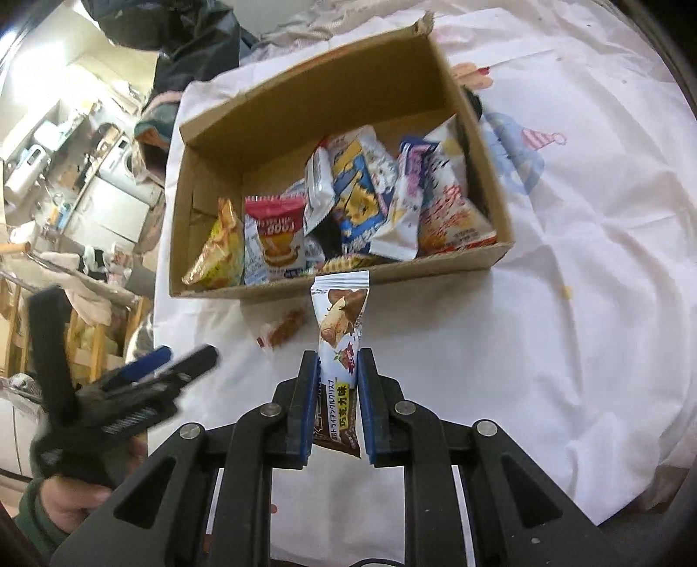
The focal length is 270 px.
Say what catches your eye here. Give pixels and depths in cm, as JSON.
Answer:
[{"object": "brown-and-white chocolate snack bar", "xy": [340, 322], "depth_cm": 11.5}, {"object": "cardboard box", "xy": [479, 165], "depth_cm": 13.6}]

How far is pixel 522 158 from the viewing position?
0.194 m

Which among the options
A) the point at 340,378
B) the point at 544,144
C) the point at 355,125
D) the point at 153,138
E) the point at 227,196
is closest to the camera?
the point at 340,378

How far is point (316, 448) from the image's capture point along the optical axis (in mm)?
201

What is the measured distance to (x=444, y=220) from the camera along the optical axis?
0.163m

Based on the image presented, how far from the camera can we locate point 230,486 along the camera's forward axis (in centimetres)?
4.4

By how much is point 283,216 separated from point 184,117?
538 millimetres

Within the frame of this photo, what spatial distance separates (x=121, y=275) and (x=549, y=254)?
2.468 m

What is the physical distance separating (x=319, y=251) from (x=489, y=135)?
0.752 ft

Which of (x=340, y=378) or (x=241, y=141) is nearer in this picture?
(x=340, y=378)

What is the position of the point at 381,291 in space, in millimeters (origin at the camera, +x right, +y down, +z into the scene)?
(37, 1, 225)

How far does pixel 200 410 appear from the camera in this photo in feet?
0.919

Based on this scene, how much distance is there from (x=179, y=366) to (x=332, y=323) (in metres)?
0.116

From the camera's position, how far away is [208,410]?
0.897 feet

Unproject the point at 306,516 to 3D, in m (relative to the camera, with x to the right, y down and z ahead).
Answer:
(-0.028, 0.202, 0.176)

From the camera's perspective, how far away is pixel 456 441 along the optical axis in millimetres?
64

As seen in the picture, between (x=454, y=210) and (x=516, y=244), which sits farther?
(x=516, y=244)

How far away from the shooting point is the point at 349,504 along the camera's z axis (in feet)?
0.551
